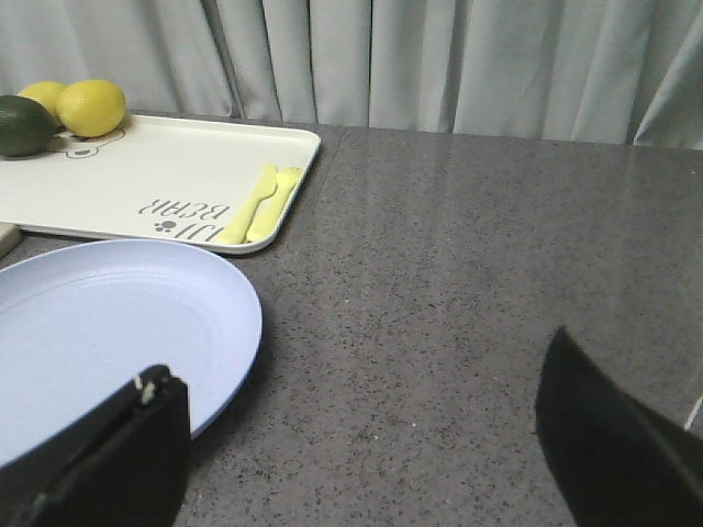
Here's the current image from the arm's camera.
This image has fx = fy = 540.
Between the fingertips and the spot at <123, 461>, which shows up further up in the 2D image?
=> The fingertips are further up in the 2D image.
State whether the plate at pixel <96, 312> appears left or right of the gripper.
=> I'm going with left.
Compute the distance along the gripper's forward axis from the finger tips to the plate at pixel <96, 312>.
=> 26.8 centimetres.
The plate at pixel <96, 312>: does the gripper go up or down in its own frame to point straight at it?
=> Move down.
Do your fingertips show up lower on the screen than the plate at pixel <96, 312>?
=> Yes.
